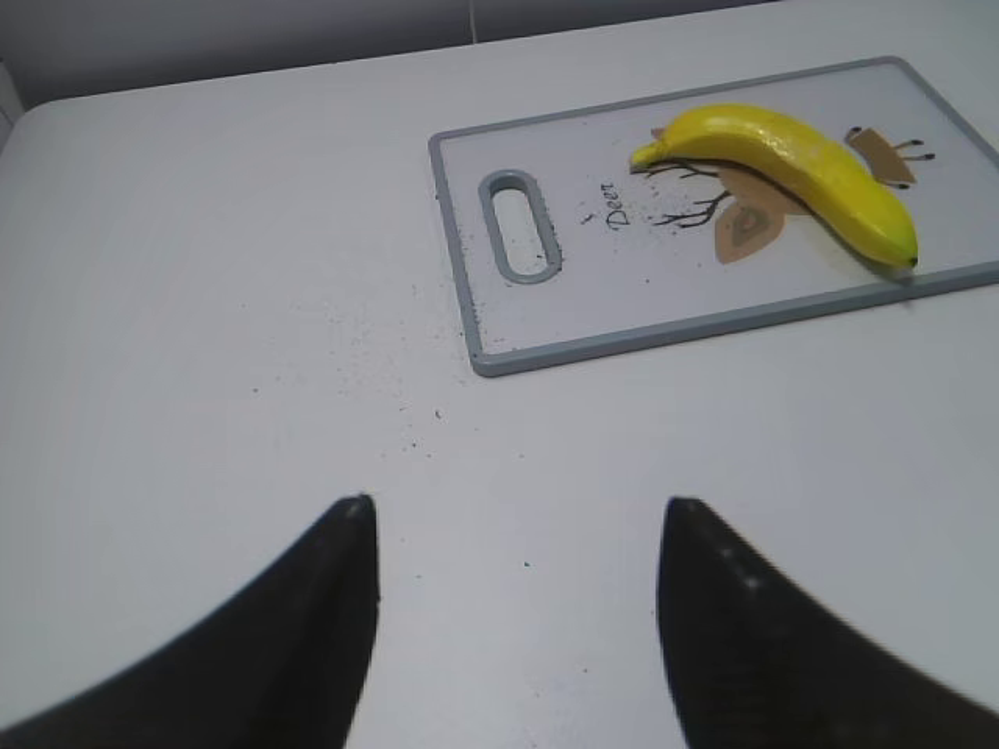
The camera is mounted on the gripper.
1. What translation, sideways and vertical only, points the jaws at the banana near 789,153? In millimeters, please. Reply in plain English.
173 millimeters to the right and 19 millimeters up should do it.
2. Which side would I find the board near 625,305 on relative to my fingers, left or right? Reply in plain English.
Right, as far as I can tell.
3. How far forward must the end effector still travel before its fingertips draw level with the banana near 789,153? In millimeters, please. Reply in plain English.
393 millimeters more.
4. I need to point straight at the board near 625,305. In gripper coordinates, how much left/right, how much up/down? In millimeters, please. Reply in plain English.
The in-plane displacement from the gripper axis to the board near 625,305 amounts to 67 millimeters to the right and 60 millimeters down.
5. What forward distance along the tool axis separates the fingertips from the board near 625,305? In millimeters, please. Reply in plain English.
329 millimeters ahead.
